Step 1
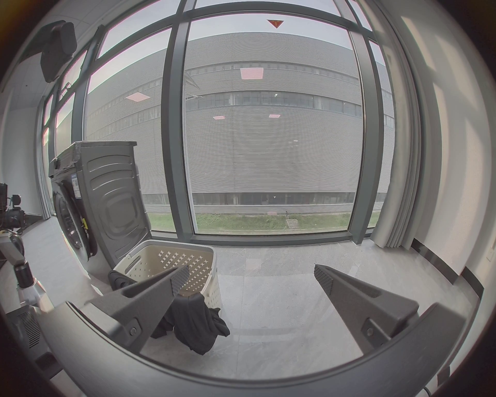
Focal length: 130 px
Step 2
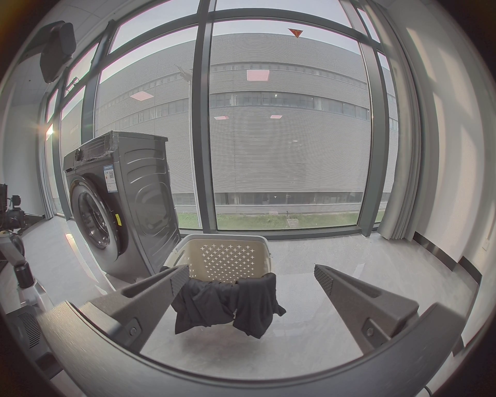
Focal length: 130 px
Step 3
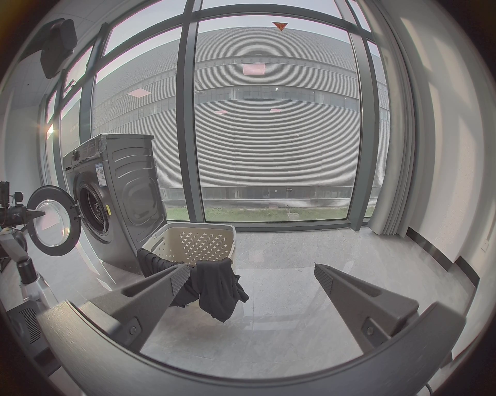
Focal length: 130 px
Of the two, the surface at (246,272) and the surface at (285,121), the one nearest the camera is the surface at (246,272).
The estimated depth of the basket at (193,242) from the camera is 66.3 cm.
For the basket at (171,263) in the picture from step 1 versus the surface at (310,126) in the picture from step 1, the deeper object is the surface at (310,126) in the picture from step 1.
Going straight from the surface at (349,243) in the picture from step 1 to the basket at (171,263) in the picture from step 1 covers 134.1 cm.
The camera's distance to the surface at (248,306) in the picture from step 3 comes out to 54.6 cm.
